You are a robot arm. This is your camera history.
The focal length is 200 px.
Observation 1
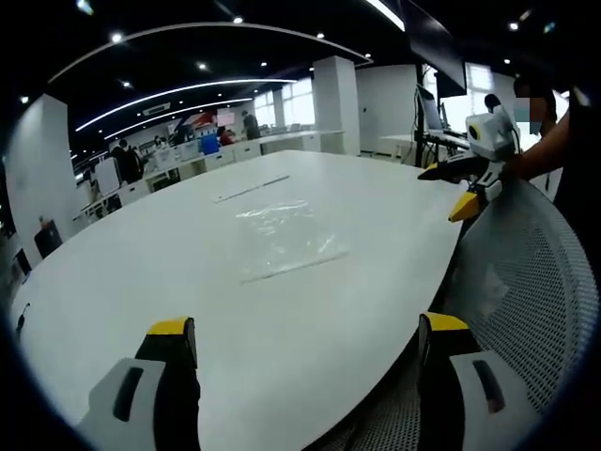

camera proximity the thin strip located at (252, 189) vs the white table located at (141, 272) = The white table
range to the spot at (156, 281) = 11 in
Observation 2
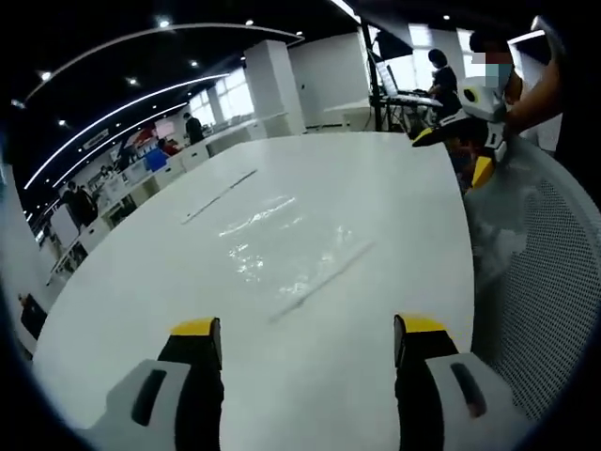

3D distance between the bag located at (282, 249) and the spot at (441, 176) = 15 in
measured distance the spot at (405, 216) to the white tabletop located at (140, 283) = 20 in
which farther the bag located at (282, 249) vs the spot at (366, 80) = The spot at (366, 80)
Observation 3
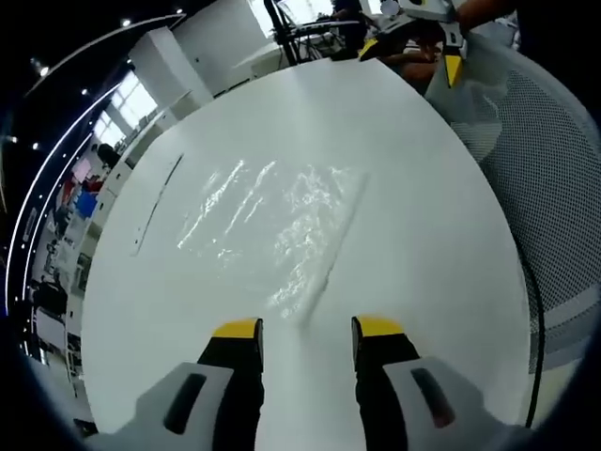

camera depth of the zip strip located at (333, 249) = 7 in
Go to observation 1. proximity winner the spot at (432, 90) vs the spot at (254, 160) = The spot at (254, 160)
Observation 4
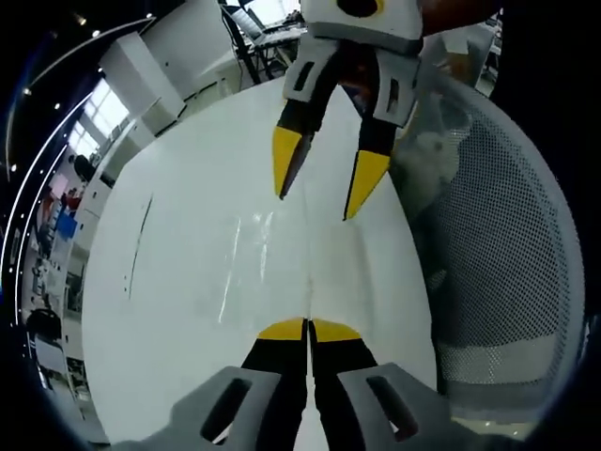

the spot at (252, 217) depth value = 12 in
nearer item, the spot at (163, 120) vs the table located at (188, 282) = The table located at (188, 282)
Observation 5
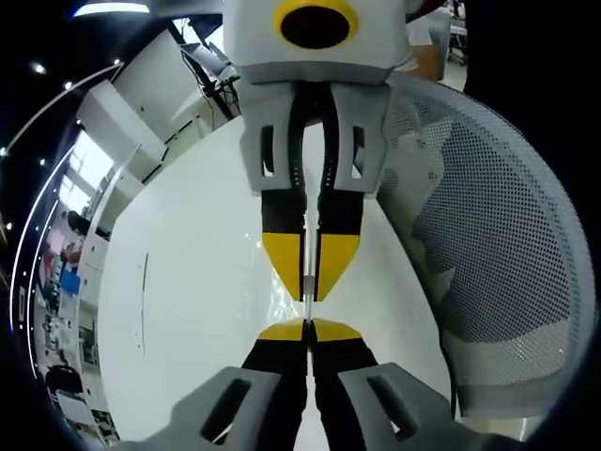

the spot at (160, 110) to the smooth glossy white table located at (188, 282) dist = 171 in
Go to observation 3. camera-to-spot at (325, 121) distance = 11 in
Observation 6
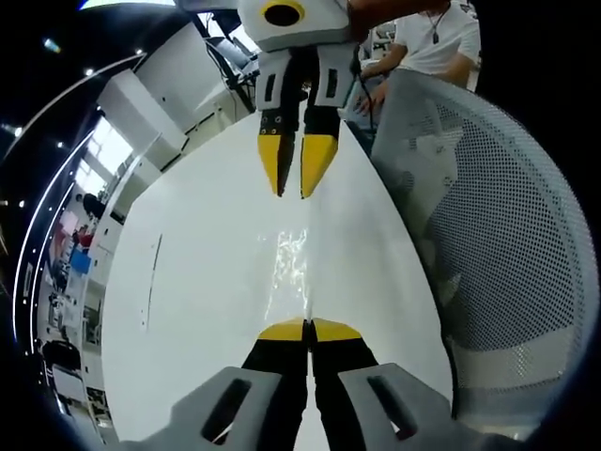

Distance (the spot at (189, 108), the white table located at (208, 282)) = 173 in
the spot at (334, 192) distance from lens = 12 in
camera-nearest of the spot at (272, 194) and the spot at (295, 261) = The spot at (295, 261)
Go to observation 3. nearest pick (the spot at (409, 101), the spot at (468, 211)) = The spot at (468, 211)
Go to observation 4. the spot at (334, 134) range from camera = 14 in
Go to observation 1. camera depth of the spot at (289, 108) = 193 in
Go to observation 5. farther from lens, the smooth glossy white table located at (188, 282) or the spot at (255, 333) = The smooth glossy white table located at (188, 282)
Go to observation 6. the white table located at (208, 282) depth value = 13 in
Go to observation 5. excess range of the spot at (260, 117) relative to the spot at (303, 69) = 1 in
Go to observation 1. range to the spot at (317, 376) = 6 in
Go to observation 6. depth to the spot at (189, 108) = 121 in
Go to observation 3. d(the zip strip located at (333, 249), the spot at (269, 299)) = 3 in
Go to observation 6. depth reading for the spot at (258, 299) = 11 in
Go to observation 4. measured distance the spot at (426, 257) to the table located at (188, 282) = 14 in
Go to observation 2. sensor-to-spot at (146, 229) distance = 20 in
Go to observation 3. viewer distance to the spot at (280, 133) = 12 in
